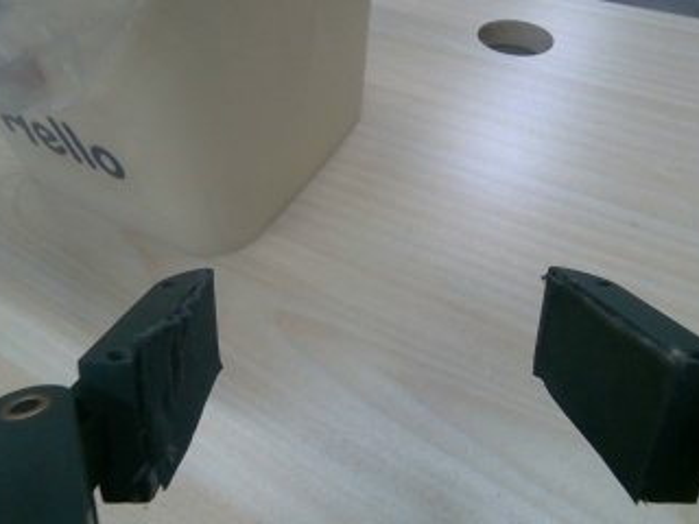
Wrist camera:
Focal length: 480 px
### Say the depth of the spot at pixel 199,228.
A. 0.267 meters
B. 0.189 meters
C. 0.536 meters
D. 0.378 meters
B

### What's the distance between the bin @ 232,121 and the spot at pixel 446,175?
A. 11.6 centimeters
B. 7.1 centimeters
A

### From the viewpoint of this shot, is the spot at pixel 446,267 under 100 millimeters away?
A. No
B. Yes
A

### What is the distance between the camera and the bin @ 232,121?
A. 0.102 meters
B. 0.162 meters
B

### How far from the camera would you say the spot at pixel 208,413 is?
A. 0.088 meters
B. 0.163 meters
B

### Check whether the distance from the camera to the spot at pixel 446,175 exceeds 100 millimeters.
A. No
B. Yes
B

